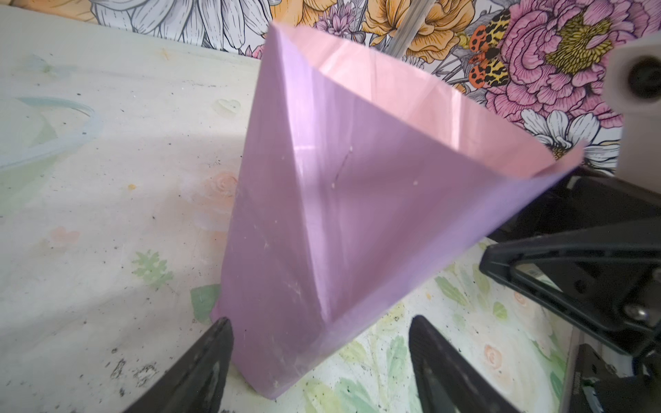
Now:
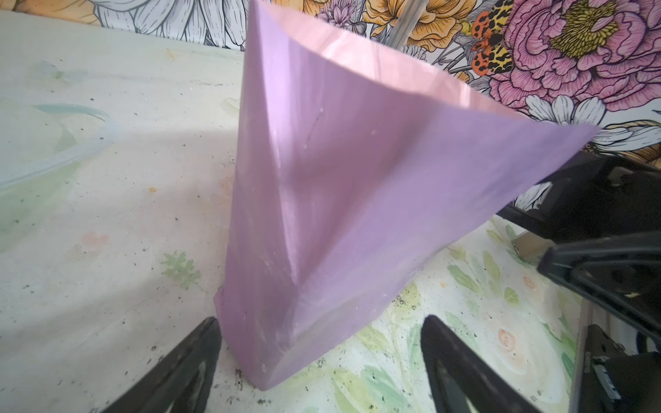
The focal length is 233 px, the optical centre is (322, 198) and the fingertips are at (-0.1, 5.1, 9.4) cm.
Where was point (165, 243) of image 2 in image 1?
[139, 242]
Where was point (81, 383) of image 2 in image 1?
[30, 385]
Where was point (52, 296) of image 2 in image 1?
[11, 292]
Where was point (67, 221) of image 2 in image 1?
[37, 214]
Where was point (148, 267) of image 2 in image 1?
[118, 266]
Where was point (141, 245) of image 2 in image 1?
[113, 243]
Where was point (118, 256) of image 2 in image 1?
[87, 253]
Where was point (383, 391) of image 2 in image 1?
[357, 405]
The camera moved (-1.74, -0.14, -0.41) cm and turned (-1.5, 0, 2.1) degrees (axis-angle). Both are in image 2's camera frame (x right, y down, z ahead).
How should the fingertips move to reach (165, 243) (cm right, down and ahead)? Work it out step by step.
In image 1: (139, 242)
Lens distortion: small
Without the rotation = (139, 242) rotated by (1.5, 0, -2.1) degrees = (142, 242)
Shift in x = 142 − 165 = -23 px
Pixels from centre = 142 − 322 = -180 px
Depth = (focal length × move right − pixels from centre × move ahead) ÷ shift = (233 × (-1.74) − (-180) × (-0.41)) ÷ (-23) = (-405.42 − 73.8) ÷ (-23) = -479.22 ÷ (-23) = 20.8 cm
Right of the camera ≈ -14.0 cm
Down from the camera ≈ 3.8 cm
From the fingertips = (right, down, depth) − fingertips = (-14.0, 3.8, 20.8) − (-0.1, 5.1, 9.4) = (-13.9, -1.3, 11.4) cm
Would the fingertips close on that exact spot? no
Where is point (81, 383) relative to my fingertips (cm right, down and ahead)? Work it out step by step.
In image 1: (30, 385)
Lens distortion: small
Without the rotation = (30, 385) rotated by (1.5, 0, -2.1) degrees = (43, 385)
Shift in x = 43 − 81 = -38 px
Pixels from centre = 43 − 322 = -279 px
Depth = (focal length × move right − pixels from centre × move ahead) ÷ shift = (233 × (-1.74) − (-279) × (-0.41)) ÷ (-38) = (-405.42 − 114.39) ÷ (-38) = -519.81 ÷ (-38) = 13.7 cm
Right of the camera ≈ -14.2 cm
Down from the camera ≈ 10.2 cm
From the fingertips = (right, down, depth) − fingertips = (-14.2, 10.2, 13.7) − (-0.1, 5.1, 9.4) = (-14.1, 5.1, 4.3) cm
Would the fingertips close on that exact spot? no
